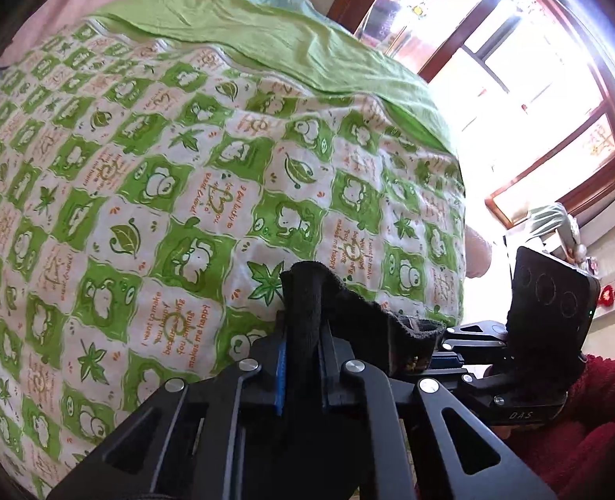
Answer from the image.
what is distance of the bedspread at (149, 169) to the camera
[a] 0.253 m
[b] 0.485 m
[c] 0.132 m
c
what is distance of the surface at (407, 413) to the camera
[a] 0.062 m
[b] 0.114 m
a
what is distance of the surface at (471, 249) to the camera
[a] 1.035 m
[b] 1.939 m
a
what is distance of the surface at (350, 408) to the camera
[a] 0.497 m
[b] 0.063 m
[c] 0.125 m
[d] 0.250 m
b
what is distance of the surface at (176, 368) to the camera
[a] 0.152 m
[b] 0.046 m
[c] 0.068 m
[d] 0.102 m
d
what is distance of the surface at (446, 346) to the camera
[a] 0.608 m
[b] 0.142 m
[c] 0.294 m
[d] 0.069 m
b
